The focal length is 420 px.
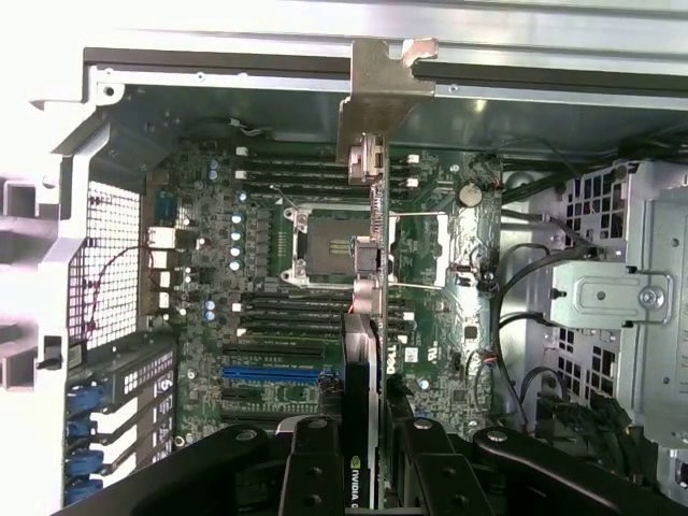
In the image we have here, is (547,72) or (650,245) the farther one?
(650,245)

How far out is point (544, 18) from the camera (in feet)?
1.291

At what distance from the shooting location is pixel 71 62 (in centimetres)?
22.6

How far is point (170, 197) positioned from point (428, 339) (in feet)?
0.861

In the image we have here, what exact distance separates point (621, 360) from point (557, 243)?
124 millimetres

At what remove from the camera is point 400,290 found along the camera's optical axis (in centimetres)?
37.8

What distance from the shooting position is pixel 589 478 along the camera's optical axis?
3.28 inches

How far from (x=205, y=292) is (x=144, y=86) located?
193mm

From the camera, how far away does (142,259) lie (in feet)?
1.137

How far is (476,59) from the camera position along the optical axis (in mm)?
390

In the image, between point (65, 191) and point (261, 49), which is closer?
point (65, 191)

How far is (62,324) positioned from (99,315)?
2.29 inches

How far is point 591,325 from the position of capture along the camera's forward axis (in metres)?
0.300

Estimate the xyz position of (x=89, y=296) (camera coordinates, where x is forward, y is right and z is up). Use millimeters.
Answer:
(268, -162, -21)

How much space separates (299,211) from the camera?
375 mm

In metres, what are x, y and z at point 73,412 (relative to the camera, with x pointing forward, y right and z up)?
(0.259, -0.167, -0.093)

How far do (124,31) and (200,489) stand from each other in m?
0.441

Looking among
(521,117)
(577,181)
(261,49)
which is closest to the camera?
(521,117)

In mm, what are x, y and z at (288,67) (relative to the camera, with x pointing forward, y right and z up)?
(227, -29, 105)

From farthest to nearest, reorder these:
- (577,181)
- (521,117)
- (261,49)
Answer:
(261,49), (577,181), (521,117)

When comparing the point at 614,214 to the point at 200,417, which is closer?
the point at 614,214

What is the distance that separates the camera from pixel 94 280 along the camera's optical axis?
278 mm

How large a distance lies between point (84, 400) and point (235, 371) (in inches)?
5.26
